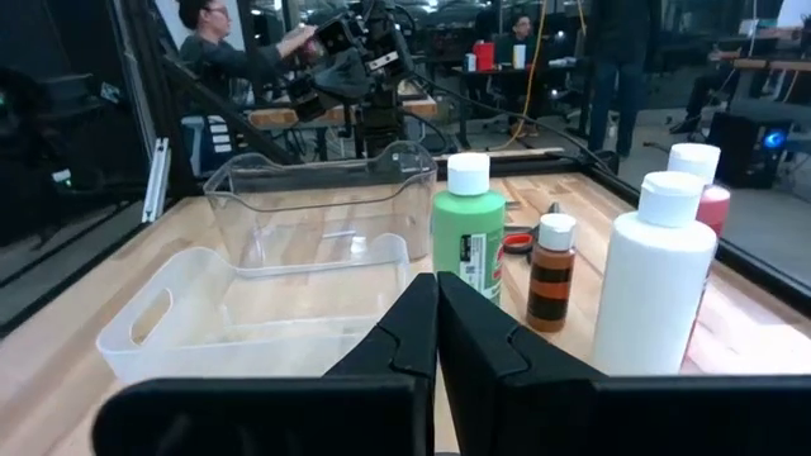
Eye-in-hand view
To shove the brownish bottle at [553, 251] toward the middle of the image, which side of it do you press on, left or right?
right

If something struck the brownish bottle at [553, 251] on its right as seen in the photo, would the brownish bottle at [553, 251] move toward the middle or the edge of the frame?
the middle

